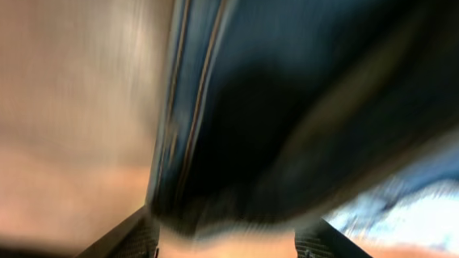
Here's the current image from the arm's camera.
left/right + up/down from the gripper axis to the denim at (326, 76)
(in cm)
2.5 centimeters to the right, then 5.5 centimeters up
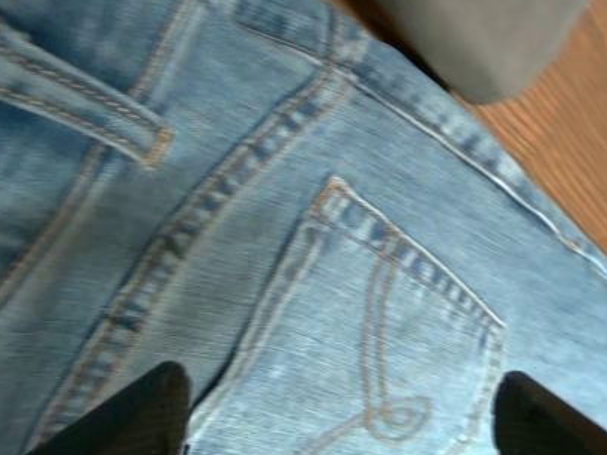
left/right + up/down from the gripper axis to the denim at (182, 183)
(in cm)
4.6 centimeters to the left, then 1.9 centimeters up
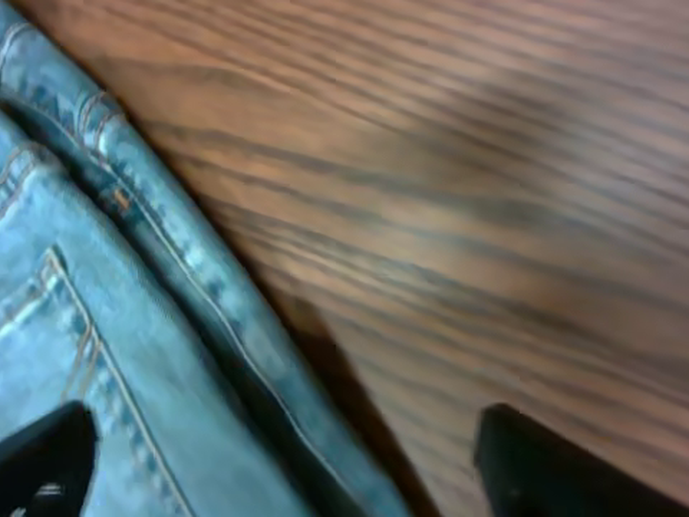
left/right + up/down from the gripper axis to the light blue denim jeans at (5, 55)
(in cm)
10.0 centimeters to the left, then 6.8 centimeters up
